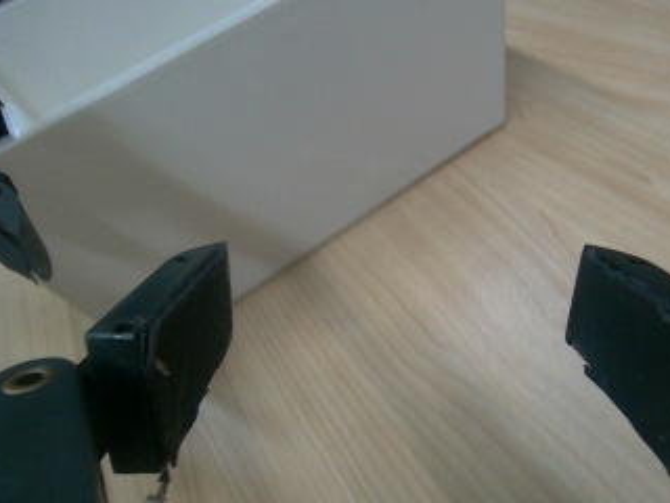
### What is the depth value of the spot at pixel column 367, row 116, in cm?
about 24.4 cm

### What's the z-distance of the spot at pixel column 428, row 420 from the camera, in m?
about 0.208 m

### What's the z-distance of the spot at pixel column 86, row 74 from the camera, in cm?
about 35.3 cm

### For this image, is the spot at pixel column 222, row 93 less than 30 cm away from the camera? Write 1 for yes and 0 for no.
1

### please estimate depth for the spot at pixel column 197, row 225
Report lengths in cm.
about 23.1 cm

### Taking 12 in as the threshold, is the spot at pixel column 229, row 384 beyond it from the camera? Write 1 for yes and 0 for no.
0

